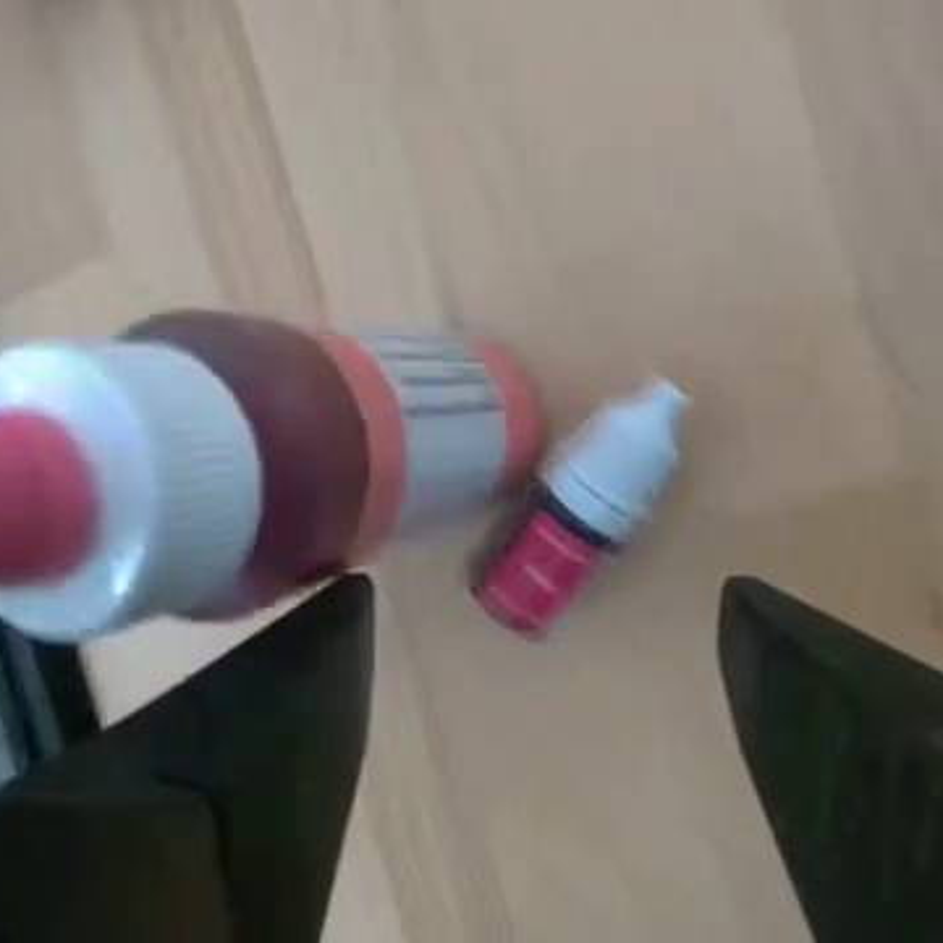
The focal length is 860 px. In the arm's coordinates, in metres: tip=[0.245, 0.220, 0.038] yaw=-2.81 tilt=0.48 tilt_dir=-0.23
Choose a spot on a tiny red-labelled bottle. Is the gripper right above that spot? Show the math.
Tiny red-labelled bottle: at (585, 506)
Going straight down, the gripper lands at: (648, 544)
Offset right in the image: about -0.007 m
Offset up in the image: about 0.009 m
Image right, in the arm's axes = (cos(yaw), sin(yaw)) = (cos(-2.81), sin(-2.81)) = (-0.946, -0.326)
Image up, in the arm's axes = (-sin(yaw), cos(yaw)) = (0.326, -0.946)
Move = offset right * image right + offset up * image up = -0.007 * (-0.946, -0.326) + 0.009 * (0.326, -0.946) = (0.010, -0.006) m
Target = tip + move = (0.245, 0.220) + (0.010, -0.006) = (0.255, 0.214) m
Length of the move = sqrt(0.010^2 + (-0.006)^2) = 0.012 m
Lined up (within 0.02 m)? 0.012 < 0.02, so yes
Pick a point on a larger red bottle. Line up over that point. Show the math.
Larger red bottle: at (166, 470)
Going straight down, the gripper lands at: (648, 544)
Offset right in the image: about -0.021 m
Offset up in the image: about 0.022 m
Image right, in the arm's axes = (cos(yaw), sin(yaw)) = (cos(-2.81), sin(-2.81)) = (-0.946, -0.326)
Image up, in the arm's axes = (-sin(yaw), cos(yaw)) = (0.326, -0.946)
Move = offset right * image right + offset up * image up = -0.021 * (-0.946, -0.326) + 0.022 * (0.326, -0.946) = (0.027, -0.014) m
Target = tip + move = (0.245, 0.220) + (0.027, -0.014) = (0.272, 0.206) m
Length of the move = sqrt(0.027^2 + (-0.014)^2) = 0.030 m
Lined up already (within 0.02 m)? 0.030 >= 0.02, so no
